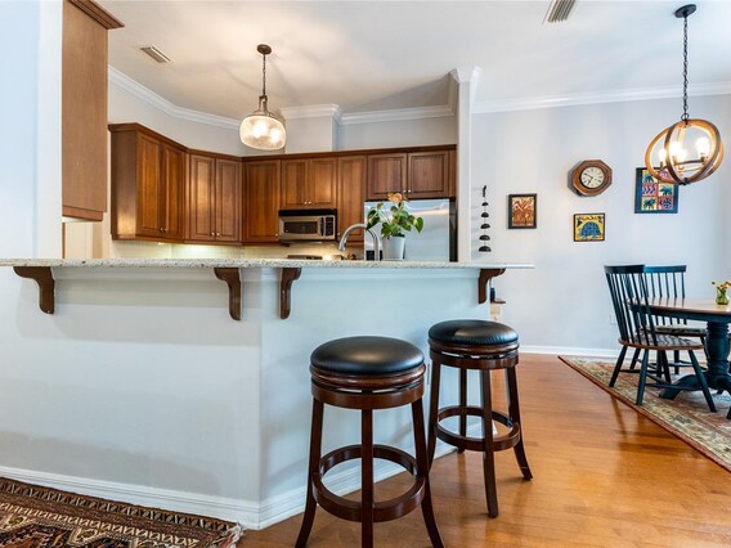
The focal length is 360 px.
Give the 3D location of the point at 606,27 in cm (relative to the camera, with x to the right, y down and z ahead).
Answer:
(191, -195, 290)

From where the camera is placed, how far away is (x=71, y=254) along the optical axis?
3.18 meters

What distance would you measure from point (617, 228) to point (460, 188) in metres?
1.86

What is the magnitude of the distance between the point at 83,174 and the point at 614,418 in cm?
343

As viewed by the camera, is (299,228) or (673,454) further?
(299,228)

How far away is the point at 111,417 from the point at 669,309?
325cm

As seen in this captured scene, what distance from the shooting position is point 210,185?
423 cm

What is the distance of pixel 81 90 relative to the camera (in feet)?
6.01

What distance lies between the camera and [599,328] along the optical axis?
4024mm

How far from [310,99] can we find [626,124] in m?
3.47

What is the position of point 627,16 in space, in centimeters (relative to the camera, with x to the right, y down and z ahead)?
(197, -194, 276)

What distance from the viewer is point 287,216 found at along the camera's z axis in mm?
4259

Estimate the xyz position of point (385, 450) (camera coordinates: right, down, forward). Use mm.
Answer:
(76, 680, 1397)

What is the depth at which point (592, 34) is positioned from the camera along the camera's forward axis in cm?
298

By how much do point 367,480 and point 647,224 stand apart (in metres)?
4.30

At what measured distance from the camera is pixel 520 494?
159 cm

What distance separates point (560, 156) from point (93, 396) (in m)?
4.58

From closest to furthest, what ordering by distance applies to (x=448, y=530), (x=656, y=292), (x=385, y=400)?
(x=385, y=400), (x=448, y=530), (x=656, y=292)

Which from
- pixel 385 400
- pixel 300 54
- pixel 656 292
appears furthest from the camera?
pixel 656 292

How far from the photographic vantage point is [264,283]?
136 cm

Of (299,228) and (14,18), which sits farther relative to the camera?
(299,228)

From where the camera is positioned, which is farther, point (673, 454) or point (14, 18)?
point (673, 454)

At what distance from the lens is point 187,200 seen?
4.05 meters
